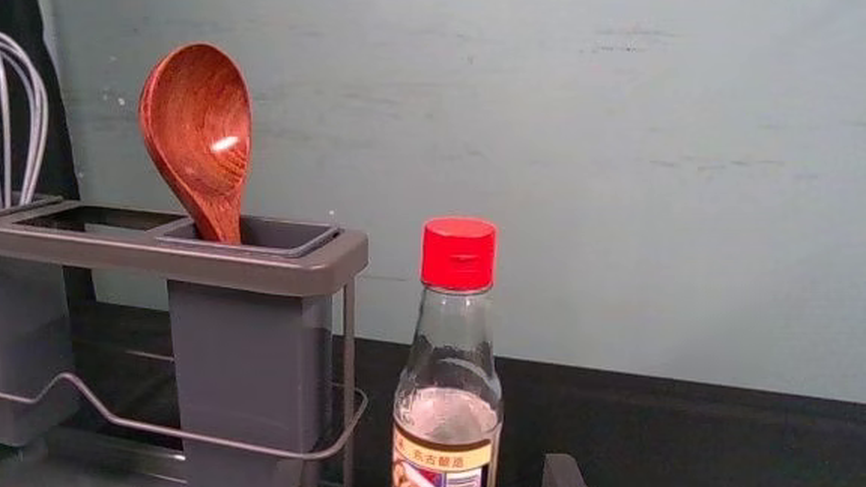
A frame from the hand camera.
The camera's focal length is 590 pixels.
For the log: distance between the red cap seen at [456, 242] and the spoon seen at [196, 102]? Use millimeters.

132

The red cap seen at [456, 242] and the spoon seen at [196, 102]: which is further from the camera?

spoon

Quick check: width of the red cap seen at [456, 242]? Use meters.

0.027

